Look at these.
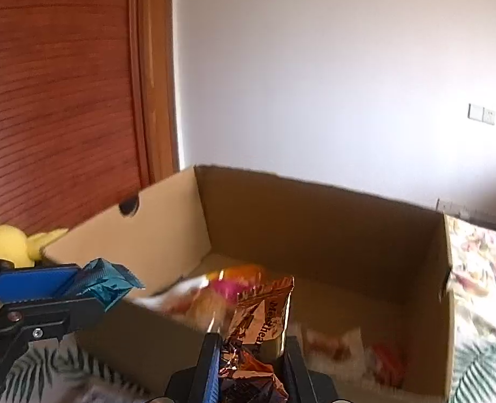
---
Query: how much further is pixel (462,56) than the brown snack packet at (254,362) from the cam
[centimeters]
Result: 132.0 cm
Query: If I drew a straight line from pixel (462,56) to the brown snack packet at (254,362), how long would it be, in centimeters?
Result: 196.5 cm
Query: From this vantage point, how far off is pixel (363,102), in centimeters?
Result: 177.5 cm
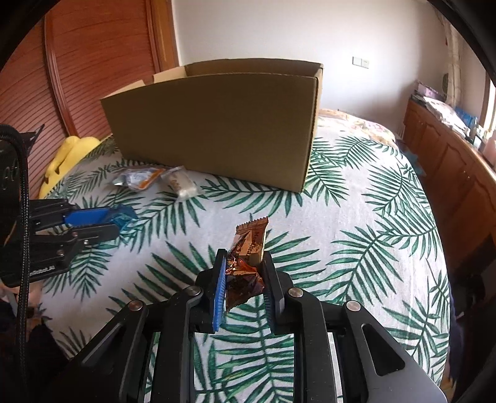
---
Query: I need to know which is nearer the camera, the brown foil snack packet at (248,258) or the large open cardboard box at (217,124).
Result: the brown foil snack packet
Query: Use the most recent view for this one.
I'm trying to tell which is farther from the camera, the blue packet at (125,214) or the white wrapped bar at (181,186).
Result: the white wrapped bar
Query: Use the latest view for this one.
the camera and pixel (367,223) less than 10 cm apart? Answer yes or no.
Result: no
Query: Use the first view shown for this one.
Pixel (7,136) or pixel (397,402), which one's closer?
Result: pixel (397,402)
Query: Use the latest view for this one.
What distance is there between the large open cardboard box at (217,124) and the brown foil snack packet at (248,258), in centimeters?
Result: 13.2 cm
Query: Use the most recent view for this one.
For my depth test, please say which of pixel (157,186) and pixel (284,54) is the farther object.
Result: pixel (284,54)
